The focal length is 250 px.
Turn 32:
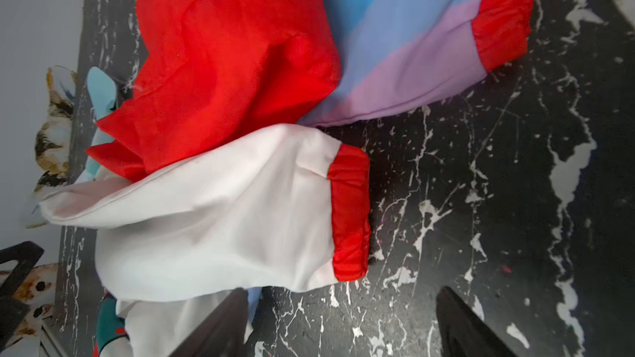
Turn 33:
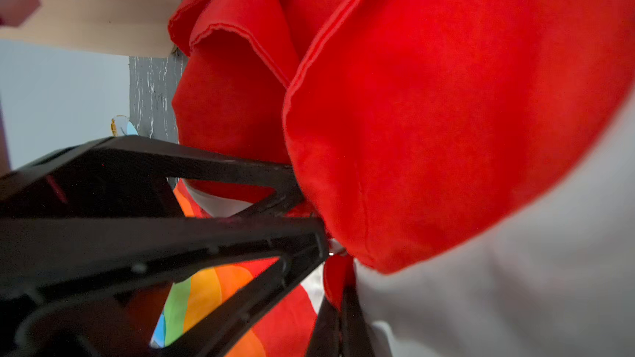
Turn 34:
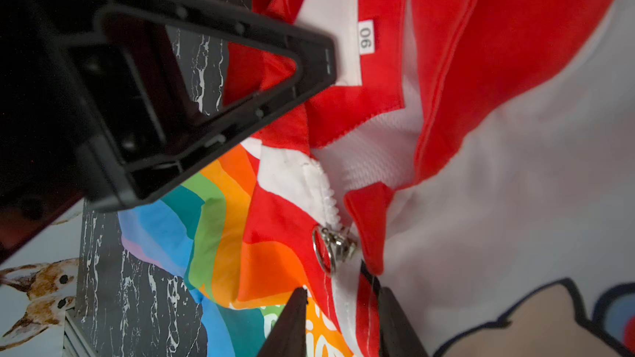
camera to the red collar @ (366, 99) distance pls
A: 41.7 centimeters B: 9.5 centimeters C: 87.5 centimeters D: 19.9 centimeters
B
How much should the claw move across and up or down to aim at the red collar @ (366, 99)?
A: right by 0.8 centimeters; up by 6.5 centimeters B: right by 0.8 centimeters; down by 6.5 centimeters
A
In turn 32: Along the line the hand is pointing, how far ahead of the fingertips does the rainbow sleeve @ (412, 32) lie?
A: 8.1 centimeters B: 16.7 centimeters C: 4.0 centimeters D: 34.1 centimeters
A
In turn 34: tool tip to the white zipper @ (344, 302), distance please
0.6 centimeters
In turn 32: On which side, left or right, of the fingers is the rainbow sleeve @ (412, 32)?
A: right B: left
A
